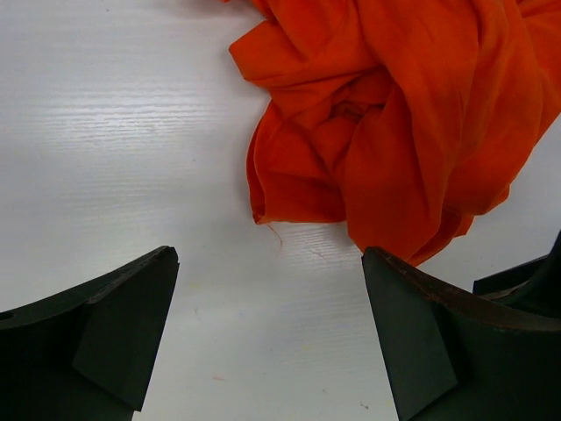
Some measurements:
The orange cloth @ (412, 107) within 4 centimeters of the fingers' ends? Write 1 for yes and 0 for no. 0
